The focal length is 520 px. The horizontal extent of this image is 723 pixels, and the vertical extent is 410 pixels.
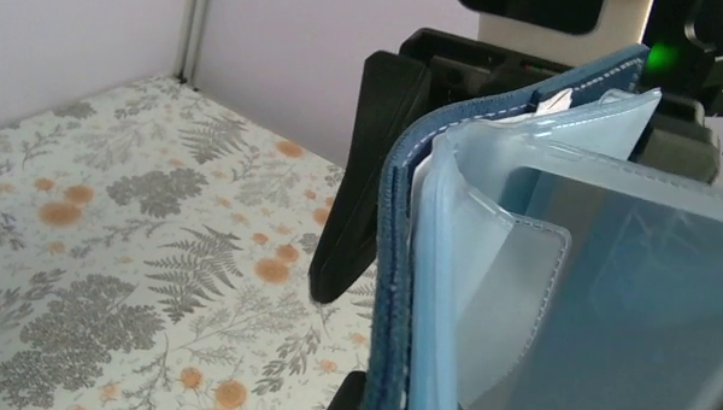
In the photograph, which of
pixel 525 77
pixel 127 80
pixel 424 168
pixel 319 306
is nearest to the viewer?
pixel 424 168

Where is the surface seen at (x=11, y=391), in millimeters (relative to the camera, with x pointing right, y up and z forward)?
(-277, -148, 421)

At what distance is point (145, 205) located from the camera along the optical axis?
2.109 feet

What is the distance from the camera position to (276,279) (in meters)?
0.62

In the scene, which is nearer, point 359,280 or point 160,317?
point 160,317

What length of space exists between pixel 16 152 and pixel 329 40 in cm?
47.4

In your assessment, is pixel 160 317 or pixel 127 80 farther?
pixel 127 80

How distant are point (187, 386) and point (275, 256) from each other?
0.21 metres

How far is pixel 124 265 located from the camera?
55.9 cm

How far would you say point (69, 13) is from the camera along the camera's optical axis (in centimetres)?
68.3

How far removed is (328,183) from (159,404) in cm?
43.9

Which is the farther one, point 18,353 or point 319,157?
point 319,157

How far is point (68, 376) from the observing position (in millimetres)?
445

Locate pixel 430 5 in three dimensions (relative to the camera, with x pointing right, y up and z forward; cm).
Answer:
(10.6, 30.3, 79.1)

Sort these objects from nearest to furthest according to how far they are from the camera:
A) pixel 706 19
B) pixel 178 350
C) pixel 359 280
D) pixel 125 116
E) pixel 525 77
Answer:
1. pixel 525 77
2. pixel 706 19
3. pixel 178 350
4. pixel 359 280
5. pixel 125 116

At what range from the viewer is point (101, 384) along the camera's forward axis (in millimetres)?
449

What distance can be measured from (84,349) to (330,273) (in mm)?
420

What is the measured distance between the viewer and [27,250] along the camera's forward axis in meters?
0.53

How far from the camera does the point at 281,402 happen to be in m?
0.49

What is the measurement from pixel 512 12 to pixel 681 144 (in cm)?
6.6

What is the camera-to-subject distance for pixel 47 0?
0.64 meters

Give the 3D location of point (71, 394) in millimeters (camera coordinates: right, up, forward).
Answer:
(-237, -156, 433)

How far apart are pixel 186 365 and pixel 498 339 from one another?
0.44 metres
